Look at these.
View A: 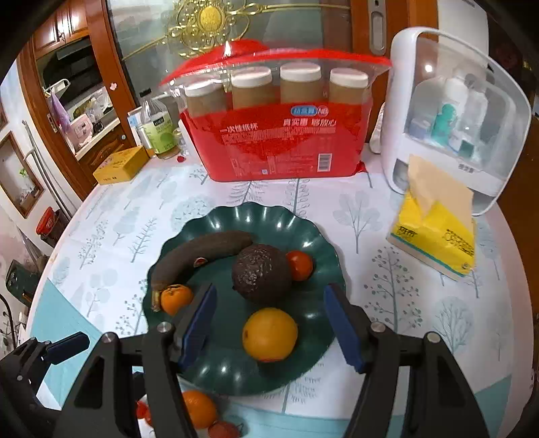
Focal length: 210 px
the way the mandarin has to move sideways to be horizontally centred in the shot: right.
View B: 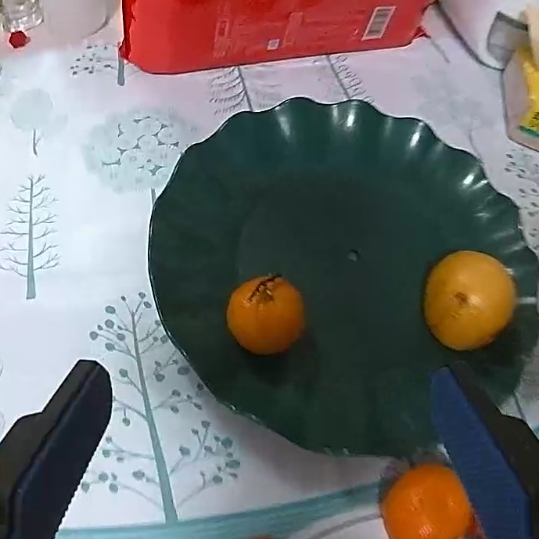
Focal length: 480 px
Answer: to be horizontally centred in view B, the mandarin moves left.
